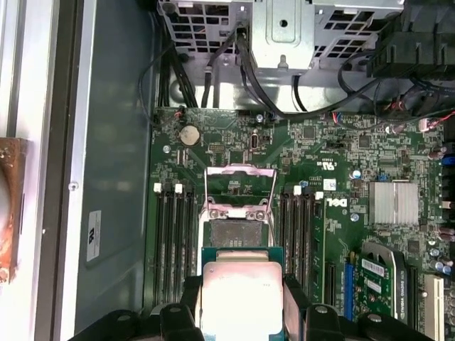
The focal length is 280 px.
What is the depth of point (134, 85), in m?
0.238
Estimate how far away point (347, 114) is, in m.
0.294
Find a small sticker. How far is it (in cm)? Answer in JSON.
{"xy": [94, 239], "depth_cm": 17.7}
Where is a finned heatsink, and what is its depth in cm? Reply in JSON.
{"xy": [392, 203], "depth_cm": 27.8}
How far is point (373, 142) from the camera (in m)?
0.292
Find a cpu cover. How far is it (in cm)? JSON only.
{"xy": [240, 168], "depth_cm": 28.3}
